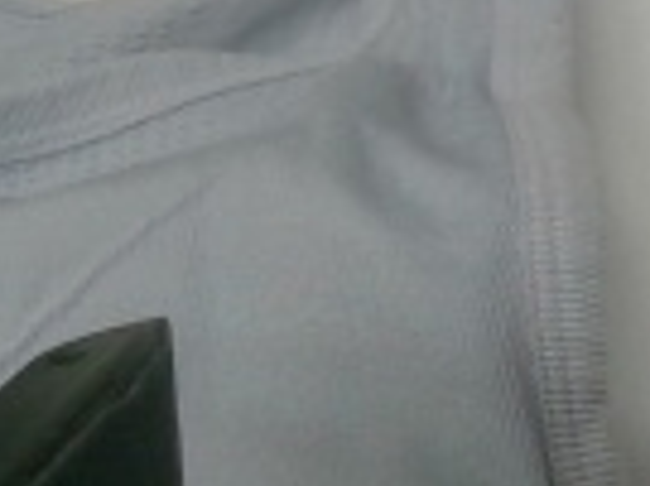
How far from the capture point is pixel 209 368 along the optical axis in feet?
0.624

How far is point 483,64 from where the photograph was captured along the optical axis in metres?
0.210

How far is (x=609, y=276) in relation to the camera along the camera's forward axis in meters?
0.183

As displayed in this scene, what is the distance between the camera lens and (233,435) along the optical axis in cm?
18.0

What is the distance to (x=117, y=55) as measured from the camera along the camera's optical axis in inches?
9.70

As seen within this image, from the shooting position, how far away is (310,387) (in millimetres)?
181

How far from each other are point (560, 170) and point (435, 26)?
0.054 metres

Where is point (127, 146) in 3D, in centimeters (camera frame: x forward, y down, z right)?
(23.0, -2.0, -4.0)

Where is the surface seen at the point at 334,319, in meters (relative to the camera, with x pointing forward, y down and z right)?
(0.187, 0.014, 0.002)

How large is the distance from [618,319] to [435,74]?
0.069m

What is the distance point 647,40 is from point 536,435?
9.8 centimetres

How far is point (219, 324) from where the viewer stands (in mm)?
195

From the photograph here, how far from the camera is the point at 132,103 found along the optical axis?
0.768 ft

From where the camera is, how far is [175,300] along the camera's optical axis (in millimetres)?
203

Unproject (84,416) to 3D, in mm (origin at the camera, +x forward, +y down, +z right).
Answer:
(80, 13, -18)

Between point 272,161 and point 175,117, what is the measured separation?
0.028m

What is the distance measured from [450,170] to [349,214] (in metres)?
0.021
